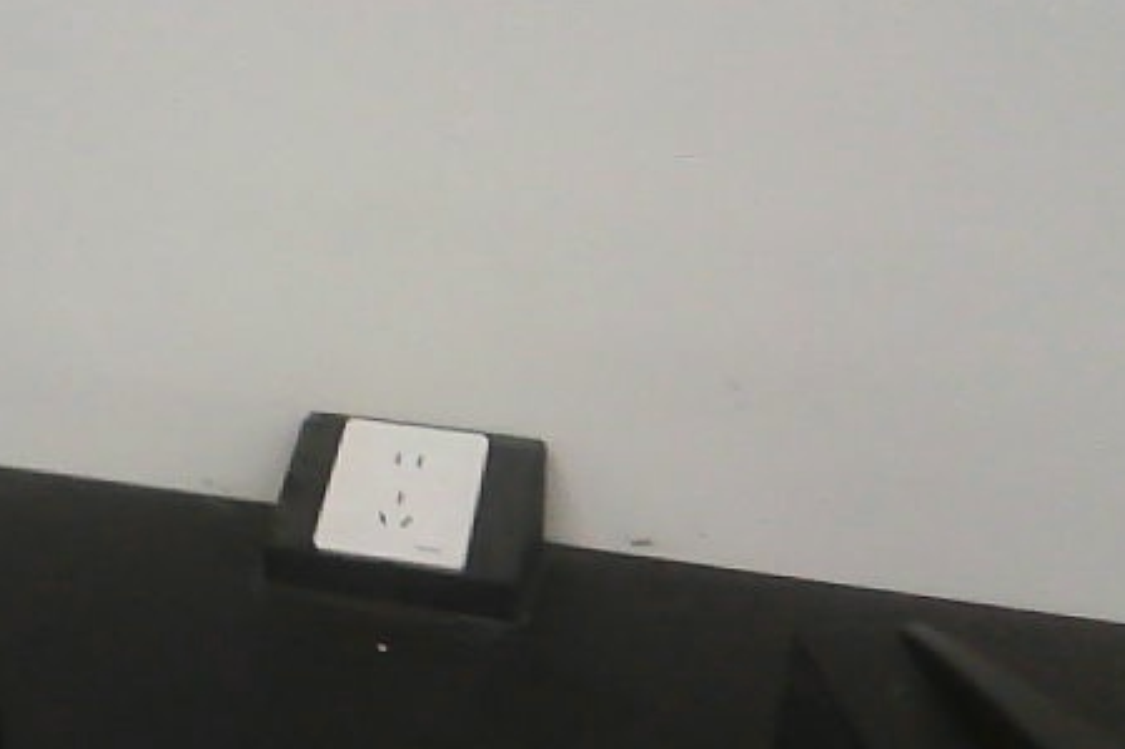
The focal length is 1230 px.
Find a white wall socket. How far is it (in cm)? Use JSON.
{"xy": [407, 482], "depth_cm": 70.8}
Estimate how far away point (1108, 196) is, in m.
0.60
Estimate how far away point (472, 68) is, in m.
0.66
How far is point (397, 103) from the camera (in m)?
0.68
